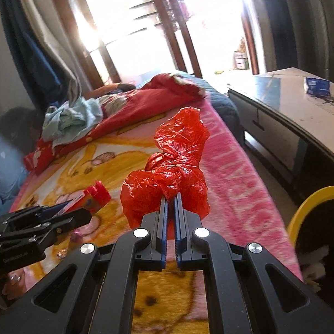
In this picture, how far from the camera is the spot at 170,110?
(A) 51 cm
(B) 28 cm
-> (A) 51 cm
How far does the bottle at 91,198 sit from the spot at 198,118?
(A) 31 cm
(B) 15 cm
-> (B) 15 cm
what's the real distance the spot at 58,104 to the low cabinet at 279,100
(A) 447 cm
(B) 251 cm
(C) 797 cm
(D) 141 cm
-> (D) 141 cm
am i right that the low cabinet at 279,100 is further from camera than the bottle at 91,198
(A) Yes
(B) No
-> (A) Yes
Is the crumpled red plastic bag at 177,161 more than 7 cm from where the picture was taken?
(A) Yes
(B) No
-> (A) Yes
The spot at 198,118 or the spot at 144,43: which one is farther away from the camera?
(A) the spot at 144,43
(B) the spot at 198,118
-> (A) the spot at 144,43
